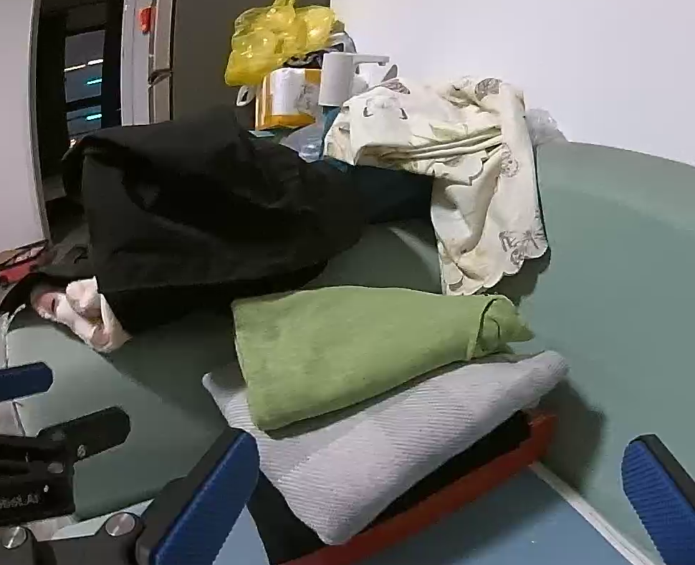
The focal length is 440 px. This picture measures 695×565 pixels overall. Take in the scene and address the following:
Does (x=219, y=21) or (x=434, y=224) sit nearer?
(x=434, y=224)

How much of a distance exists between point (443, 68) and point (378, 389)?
0.699 m

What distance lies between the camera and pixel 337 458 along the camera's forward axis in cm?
35.9

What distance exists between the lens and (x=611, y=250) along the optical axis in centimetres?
46.4

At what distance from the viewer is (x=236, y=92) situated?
1167mm

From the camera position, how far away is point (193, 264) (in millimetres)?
424

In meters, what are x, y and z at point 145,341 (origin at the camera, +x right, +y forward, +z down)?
(-0.247, 0.490, 0.068)

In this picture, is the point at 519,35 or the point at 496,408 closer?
the point at 496,408

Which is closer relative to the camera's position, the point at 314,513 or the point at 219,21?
the point at 314,513

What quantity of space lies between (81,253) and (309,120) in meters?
0.666

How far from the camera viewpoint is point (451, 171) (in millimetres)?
588

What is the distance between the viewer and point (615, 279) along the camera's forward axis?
46.4 centimetres

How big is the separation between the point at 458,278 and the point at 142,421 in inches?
18.66

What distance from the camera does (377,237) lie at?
0.662 m

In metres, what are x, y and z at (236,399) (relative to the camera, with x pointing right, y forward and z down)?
(-0.121, 0.450, 0.122)

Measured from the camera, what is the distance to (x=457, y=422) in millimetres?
364

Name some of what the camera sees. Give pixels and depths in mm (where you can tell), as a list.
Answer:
- yellow plastic bag [276,31]: 1083 mm
- dark doorway [76,89]
- cream printed cloth [477,182]: 576 mm

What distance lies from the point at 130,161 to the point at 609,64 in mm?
617
